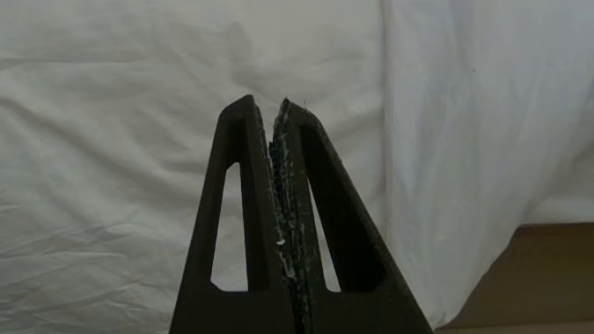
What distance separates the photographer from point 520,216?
1.755ft

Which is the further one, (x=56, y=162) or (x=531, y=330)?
(x=531, y=330)

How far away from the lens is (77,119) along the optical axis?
0.503 metres

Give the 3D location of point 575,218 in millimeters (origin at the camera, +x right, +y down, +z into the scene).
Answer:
(307, 56, 679)

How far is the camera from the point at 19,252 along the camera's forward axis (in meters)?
0.517

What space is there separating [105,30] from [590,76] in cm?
42.5

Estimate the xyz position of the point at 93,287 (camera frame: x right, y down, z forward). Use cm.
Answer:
(-20.2, 11.9, 54.4)

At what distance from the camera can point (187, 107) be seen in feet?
1.690

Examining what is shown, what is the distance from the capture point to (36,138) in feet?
1.628

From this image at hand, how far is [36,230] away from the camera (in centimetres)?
51.3

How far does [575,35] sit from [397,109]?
0.522 ft

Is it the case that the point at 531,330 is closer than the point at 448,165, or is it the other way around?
the point at 448,165

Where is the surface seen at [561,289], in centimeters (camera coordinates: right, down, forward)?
(39.1, 18.4, 91.7)

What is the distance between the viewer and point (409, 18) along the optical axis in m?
0.517

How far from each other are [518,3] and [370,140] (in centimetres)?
17.2

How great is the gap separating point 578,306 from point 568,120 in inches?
21.53

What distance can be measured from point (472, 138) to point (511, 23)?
10.5cm

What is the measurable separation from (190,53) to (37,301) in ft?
0.948

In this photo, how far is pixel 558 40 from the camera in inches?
19.79

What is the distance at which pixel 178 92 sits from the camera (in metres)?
0.511
